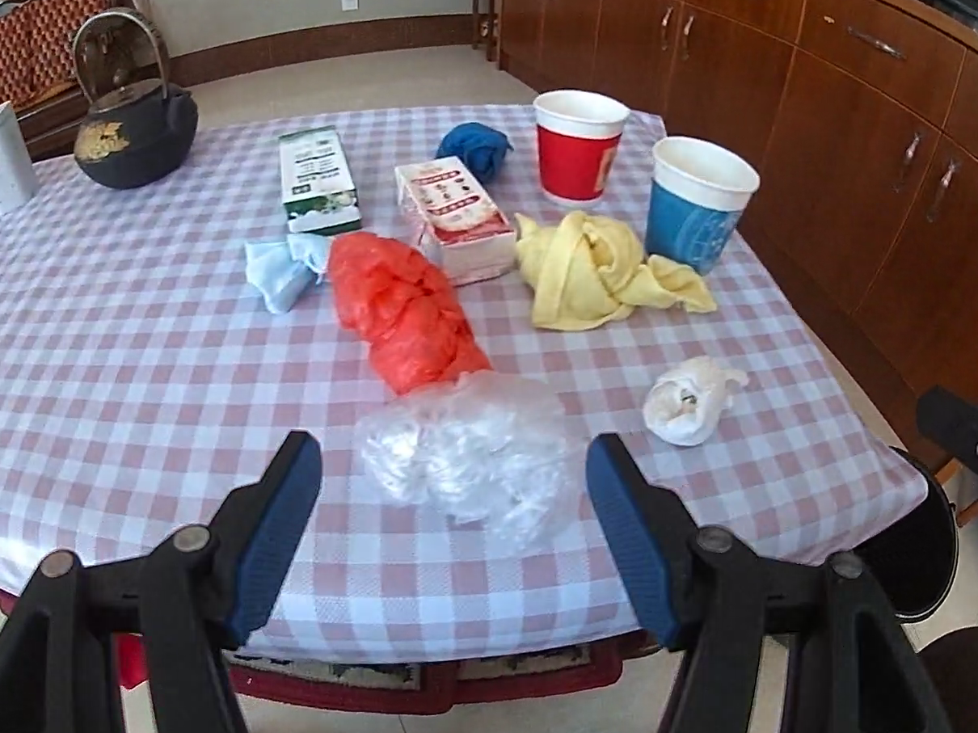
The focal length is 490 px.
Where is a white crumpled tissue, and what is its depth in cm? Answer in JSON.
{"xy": [689, 402], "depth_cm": 20.8}
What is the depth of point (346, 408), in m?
0.24
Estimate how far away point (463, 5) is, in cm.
233.4
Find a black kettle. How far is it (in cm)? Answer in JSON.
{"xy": [136, 124], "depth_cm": 38.3}
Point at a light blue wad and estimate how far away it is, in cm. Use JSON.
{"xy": [285, 269], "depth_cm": 29.1}
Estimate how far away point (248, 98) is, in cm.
192.0
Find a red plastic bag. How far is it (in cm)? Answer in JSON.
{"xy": [406, 313], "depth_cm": 22.7}
